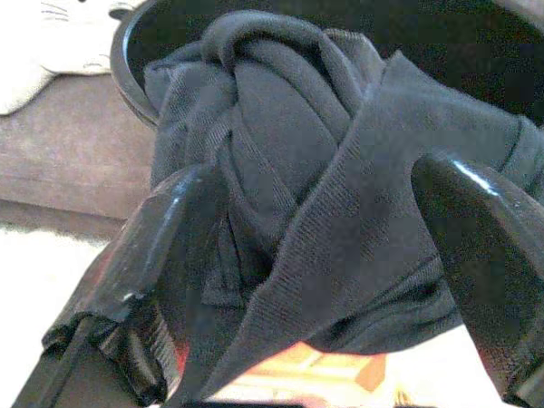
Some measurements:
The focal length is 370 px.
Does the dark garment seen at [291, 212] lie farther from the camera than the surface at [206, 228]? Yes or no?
Yes.
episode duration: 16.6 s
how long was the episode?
16.6 s
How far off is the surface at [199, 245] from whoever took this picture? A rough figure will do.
80 millimetres.
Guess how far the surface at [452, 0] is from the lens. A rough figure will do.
321 millimetres.
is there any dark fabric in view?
Yes, there is
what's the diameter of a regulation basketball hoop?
A regulation basketball hoop is 18 inches (about 46 cm) in diameter.
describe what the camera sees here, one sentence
Two black gripper fingers frame a bunched-up dark grey garment in front of a black container, with brown upholstery and part of a white plush-looking item at the upper left.
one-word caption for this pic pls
Laundry
